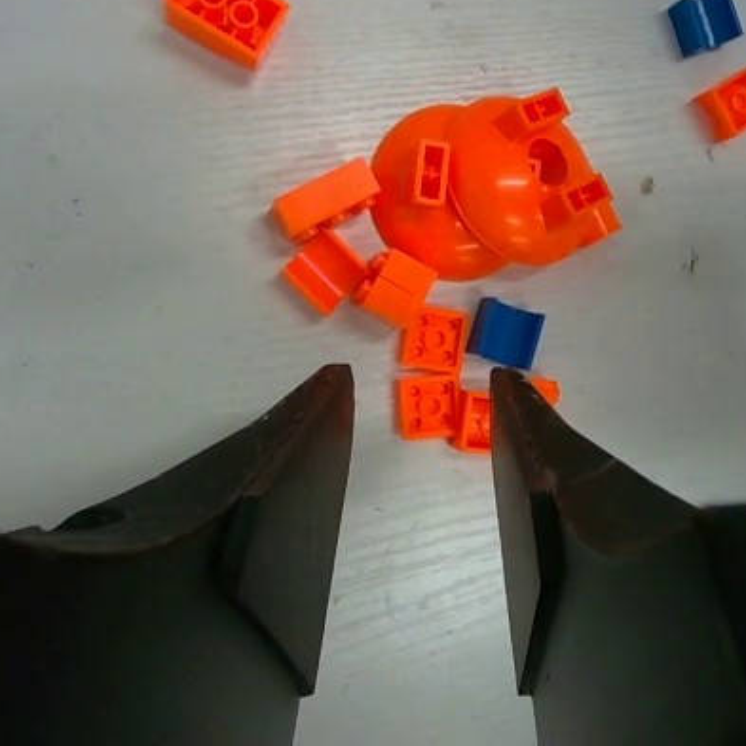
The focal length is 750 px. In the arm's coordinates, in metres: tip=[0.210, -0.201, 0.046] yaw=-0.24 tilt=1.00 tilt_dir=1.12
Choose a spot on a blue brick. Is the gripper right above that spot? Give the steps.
Blue brick: at (507, 333)
Going straight down, the gripper lands at: (386, 376)
Gap right in the picture ≈ 0.031 m
Gap up in the picture ≈ 0.011 m
Picture right, in the arm's axes = (cos(yaw), sin(yaw)) = (cos(-0.24), sin(-0.24)) = (0.971, -0.238)
Picture up, in the arm's axes = (-sin(yaw), cos(yaw)) = (0.238, 0.971)
Move = gap right × picture right + gap up × picture up = 0.031 × (0.971, -0.238) + 0.011 × (0.238, 0.971) = (0.033, 0.003) m
Target = tip + move = (0.210, -0.201) + (0.033, 0.003) = (0.243, -0.198) m
Distance to move = √(0.033² + 0.003²) = 0.033 m
Lined up (within 0.02 m)? 0.033 ≥ 0.02, so no
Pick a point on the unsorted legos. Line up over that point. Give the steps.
Unsorted legos: at (431, 173)
Going straight down, the gripper lands at: (386, 376)
Gap right in the picture ≈ 0.007 m
Gap up in the picture ≈ 0.049 m
Picture right, in the arm's axes = (cos(yaw), sin(yaw)) = (cos(-0.24), sin(-0.24)) = (0.971, -0.238)
Picture up, in the arm's axes = (-sin(yaw), cos(yaw)) = (0.238, 0.971)
Move = gap right × picture right + gap up × picture up = 0.007 × (0.971, -0.238) + 0.049 × (0.238, 0.971) = (0.018, 0.046) m
Target = tip + move = (0.210, -0.201) + (0.018, 0.046) = (0.228, -0.155) m
Distance to move = √(0.018² + 0.046²) = 0.049 m
Lined up already (within 0.02 m)? 0.049 ≥ 0.02, so no
